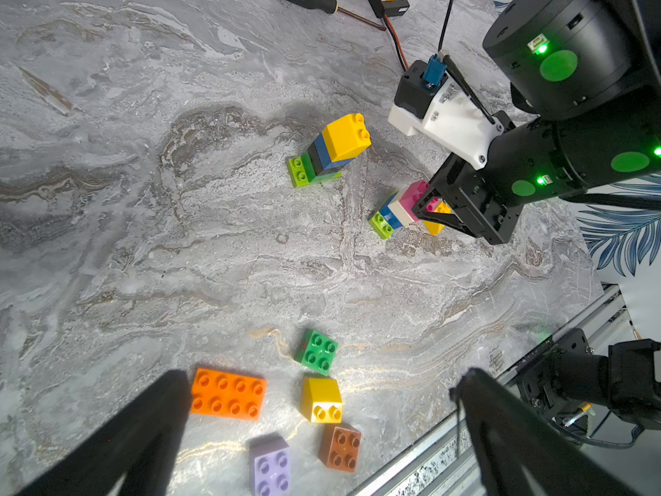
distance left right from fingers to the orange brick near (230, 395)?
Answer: Left by 0.084 metres
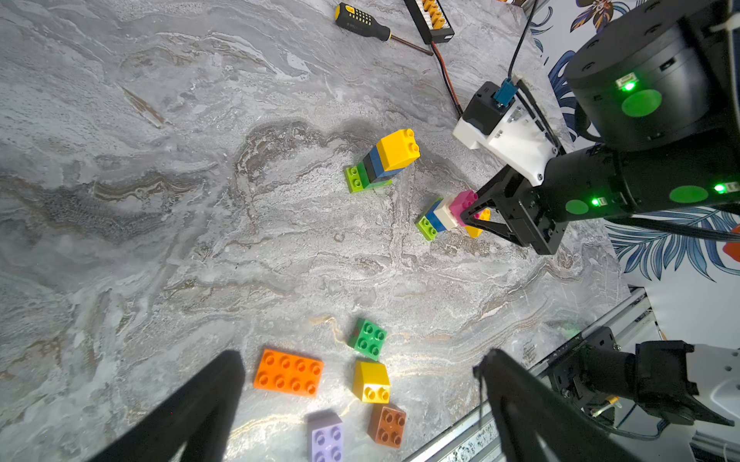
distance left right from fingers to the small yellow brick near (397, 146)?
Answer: Right by 0.035 metres
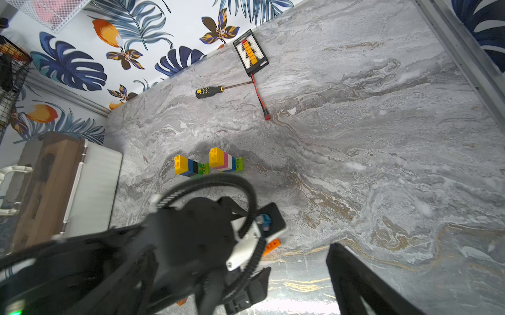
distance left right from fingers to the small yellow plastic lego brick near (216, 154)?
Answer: Left by 0.064 metres
